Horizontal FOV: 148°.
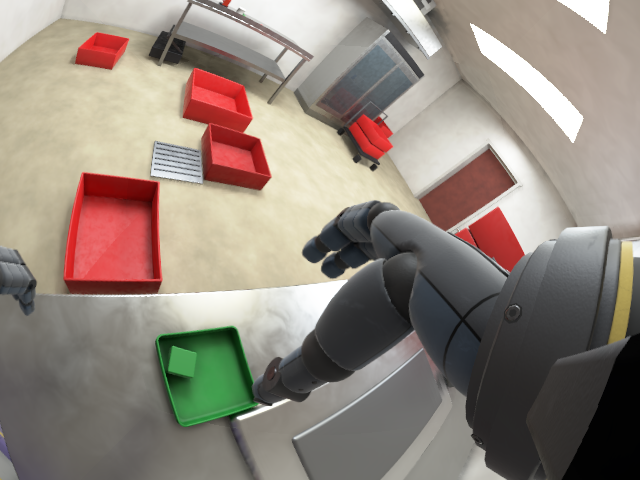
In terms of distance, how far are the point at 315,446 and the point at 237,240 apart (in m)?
1.445

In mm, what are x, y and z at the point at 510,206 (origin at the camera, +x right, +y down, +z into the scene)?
(3945, -694, 4059)

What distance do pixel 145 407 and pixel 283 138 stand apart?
2944 millimetres

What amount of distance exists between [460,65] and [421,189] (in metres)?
3.181

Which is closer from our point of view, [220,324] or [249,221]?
[220,324]

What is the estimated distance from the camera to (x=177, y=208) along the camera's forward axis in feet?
4.565

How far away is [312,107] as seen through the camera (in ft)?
12.061

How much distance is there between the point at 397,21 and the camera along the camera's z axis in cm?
279.1

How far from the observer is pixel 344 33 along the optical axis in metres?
3.174

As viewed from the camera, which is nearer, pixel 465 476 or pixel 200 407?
pixel 200 407

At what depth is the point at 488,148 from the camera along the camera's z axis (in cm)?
451.7

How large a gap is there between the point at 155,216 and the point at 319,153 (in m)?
2.500

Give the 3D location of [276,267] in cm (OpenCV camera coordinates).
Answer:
(-30.5, 19.3, 171.8)

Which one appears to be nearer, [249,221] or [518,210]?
[249,221]

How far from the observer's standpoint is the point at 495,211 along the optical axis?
112.4 cm

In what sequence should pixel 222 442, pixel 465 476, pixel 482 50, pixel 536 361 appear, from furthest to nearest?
pixel 482 50, pixel 465 476, pixel 222 442, pixel 536 361

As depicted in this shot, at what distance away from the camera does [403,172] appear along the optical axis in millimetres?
5881

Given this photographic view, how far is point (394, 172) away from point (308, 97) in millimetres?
2791

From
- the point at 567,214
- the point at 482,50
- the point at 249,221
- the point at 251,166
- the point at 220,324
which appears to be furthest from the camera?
the point at 567,214

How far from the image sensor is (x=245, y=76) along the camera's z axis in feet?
10.174

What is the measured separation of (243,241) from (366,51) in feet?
10.926

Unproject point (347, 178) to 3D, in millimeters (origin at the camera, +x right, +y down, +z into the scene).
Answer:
(384, -859, 3383)

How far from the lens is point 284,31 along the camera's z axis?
288.7cm
